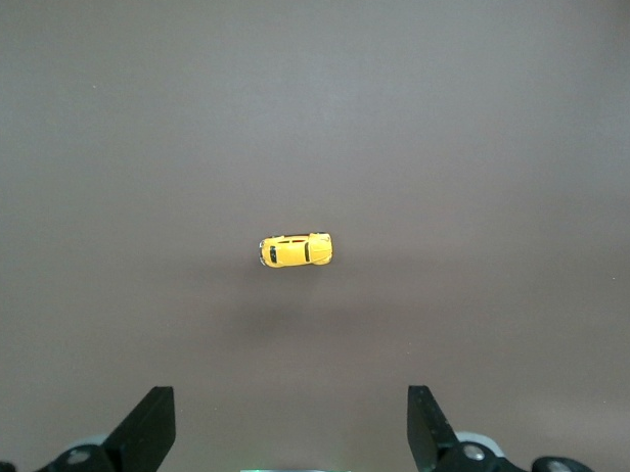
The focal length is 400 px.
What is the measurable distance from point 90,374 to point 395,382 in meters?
0.508

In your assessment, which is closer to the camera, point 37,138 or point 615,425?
point 37,138

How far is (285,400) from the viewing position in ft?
2.169

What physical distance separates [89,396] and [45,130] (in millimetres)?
434

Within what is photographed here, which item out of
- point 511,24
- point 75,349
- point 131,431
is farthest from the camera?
point 75,349

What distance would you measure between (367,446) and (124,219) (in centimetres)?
55.3

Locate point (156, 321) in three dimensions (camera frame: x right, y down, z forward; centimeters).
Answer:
(-25.5, 13.8, 63.6)

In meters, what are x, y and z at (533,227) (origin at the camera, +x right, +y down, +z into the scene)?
(0.340, -0.013, 0.612)

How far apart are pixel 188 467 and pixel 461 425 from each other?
0.480 metres

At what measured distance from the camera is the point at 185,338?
0.642 meters

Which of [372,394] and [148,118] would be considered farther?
[372,394]

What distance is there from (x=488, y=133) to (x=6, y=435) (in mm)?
929

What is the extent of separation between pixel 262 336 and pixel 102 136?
1.279ft

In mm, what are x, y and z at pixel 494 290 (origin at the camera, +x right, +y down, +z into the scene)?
(287, 88, 629)

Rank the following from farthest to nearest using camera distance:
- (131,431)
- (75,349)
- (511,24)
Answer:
(75,349)
(511,24)
(131,431)

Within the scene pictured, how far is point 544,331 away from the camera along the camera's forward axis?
642 mm

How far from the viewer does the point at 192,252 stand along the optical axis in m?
0.617

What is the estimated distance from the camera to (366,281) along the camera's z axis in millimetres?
626

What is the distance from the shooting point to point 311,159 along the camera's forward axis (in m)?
0.593

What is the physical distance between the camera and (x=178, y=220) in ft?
1.996

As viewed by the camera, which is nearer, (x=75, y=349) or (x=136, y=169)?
(x=136, y=169)

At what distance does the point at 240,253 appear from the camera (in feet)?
2.028

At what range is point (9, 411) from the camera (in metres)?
0.662
